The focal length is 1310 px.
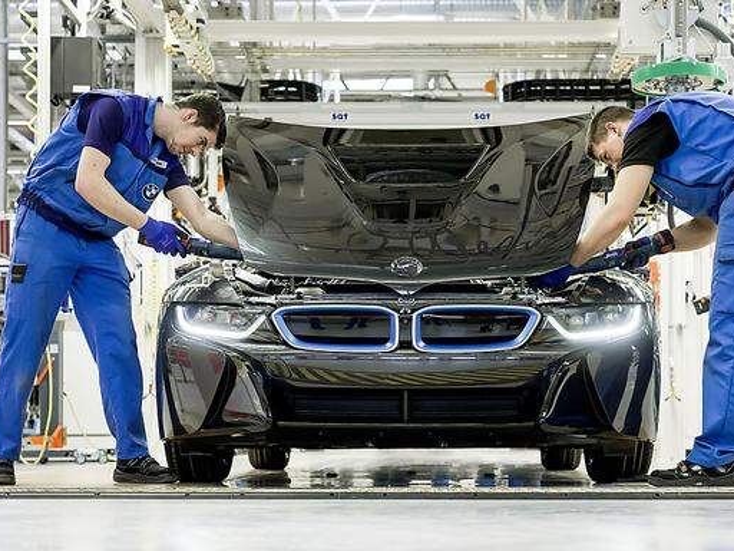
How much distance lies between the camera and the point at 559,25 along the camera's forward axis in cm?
961

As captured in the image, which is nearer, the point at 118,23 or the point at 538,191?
the point at 538,191

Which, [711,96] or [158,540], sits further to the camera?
[711,96]

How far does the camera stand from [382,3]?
13289 mm

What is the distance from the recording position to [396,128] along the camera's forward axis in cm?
504

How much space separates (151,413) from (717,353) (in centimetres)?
606

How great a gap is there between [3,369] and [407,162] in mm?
1644

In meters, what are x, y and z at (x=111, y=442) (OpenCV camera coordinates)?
(-2.08, 1.35, 10.71)

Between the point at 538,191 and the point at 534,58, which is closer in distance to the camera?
the point at 538,191

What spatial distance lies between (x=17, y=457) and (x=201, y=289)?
1.09 m

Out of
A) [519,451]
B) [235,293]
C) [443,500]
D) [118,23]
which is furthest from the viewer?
[118,23]

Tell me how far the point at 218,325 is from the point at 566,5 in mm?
7893

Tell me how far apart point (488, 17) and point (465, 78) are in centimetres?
173

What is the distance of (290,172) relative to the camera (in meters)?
4.66

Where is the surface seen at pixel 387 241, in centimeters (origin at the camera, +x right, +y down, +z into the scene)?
(7, -11, 441)

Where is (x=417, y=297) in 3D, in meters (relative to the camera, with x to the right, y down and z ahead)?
(0.16, 0.07, 4.13)

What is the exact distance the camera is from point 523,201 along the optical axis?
4574 mm

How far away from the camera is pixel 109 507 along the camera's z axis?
132 inches

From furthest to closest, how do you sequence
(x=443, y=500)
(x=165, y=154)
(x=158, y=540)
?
(x=165, y=154) > (x=443, y=500) > (x=158, y=540)

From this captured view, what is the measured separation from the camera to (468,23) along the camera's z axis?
9.81 m

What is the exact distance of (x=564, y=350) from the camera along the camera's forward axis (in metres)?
3.99

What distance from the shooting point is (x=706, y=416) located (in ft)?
13.7

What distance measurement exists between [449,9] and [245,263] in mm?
9383
